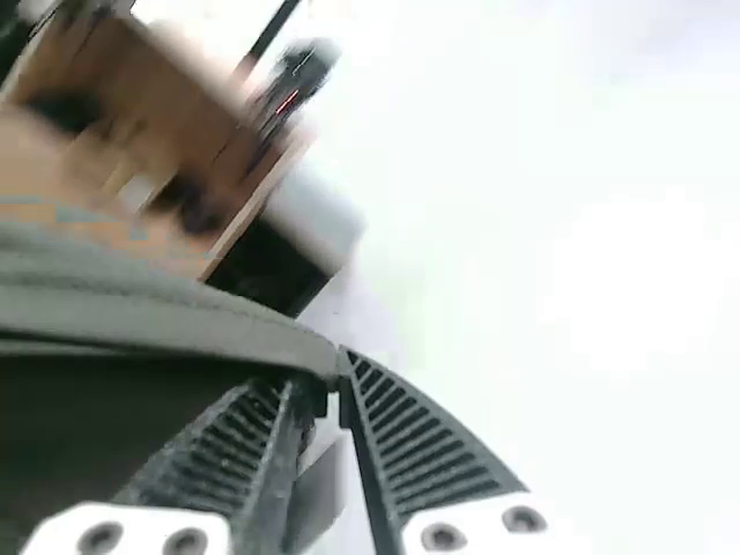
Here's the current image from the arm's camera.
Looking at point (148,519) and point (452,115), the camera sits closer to point (148,519).
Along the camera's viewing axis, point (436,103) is 1.49m out.
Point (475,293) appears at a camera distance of 1.00m.
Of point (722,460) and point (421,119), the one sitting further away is point (421,119).
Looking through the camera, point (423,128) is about 1.46m away.
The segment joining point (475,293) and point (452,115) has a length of 0.63m.
